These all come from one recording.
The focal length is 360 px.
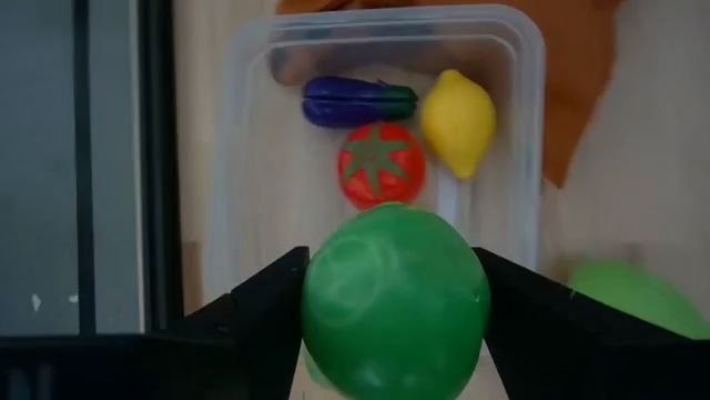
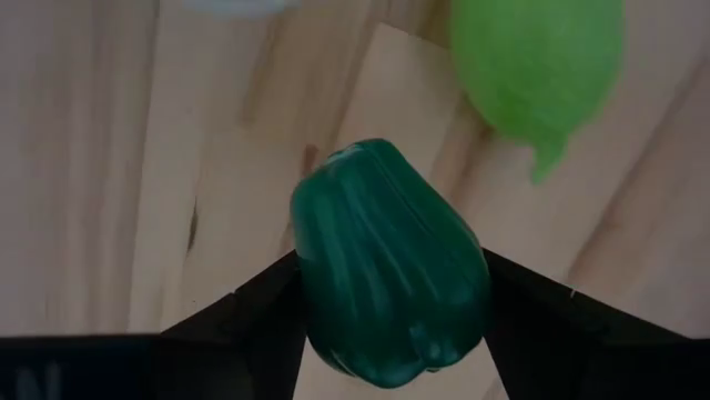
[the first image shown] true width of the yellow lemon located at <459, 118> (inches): 1.8
